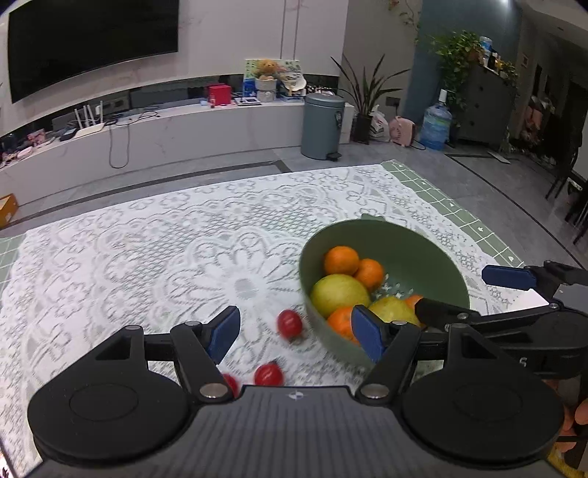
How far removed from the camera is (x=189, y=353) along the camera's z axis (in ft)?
0.255

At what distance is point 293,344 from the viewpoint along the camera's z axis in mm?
299

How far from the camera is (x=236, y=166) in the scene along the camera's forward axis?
1.556 meters

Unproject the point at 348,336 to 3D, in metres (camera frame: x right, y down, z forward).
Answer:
(0.049, 0.084, 0.241)

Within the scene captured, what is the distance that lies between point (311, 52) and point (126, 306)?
202.3cm

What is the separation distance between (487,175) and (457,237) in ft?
7.122

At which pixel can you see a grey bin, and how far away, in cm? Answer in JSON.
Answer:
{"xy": [322, 125], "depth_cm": 156.4}

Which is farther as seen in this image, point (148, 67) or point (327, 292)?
point (148, 67)

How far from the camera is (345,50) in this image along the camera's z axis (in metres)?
1.698

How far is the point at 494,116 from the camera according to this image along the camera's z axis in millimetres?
2322

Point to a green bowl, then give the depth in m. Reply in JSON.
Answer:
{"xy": [404, 235], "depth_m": 0.348}

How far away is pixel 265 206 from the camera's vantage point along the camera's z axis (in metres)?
0.505

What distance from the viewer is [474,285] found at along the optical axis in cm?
38.7

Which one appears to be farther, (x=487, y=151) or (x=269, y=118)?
(x=487, y=151)

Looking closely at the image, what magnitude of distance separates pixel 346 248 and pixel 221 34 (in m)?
1.770

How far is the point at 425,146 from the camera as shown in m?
2.241

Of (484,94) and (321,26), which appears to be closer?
(321,26)

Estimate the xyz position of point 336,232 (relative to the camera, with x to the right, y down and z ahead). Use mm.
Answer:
(51, -16, 342)

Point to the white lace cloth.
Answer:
(147, 257)

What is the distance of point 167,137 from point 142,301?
1433 mm
